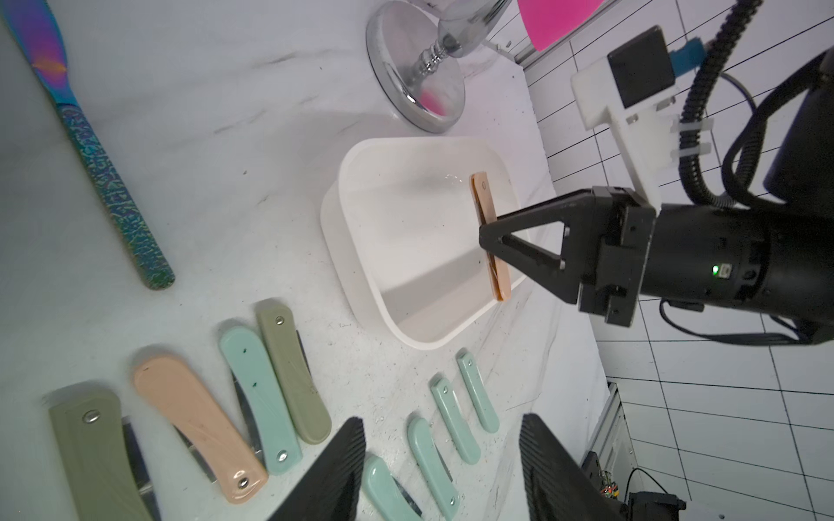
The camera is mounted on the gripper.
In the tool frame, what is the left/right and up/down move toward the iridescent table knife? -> 0.179 meters to the left, 0.042 meters up.
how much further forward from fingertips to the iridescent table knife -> 0.101 meters.
